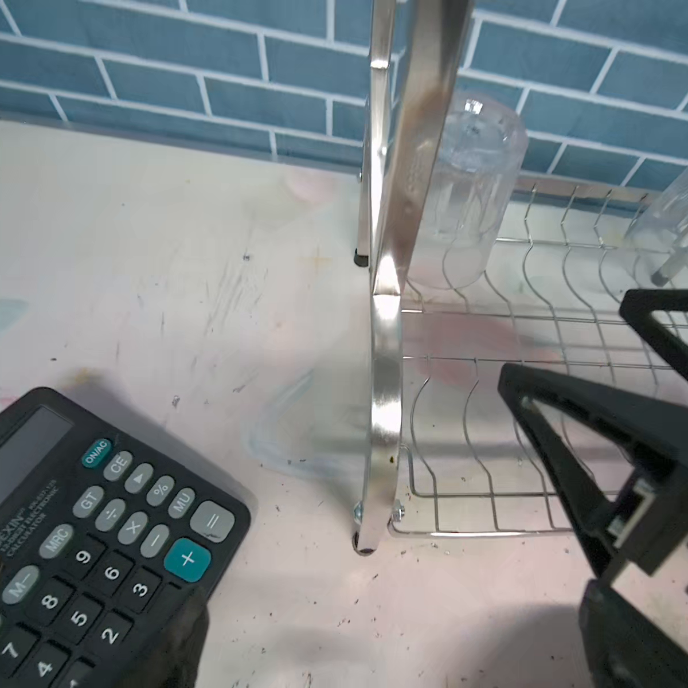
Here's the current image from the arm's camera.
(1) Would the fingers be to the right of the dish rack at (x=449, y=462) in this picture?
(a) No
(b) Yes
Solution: a
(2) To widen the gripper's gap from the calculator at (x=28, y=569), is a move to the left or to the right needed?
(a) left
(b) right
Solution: b
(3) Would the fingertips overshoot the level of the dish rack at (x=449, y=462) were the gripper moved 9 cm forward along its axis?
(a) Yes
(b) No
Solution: b
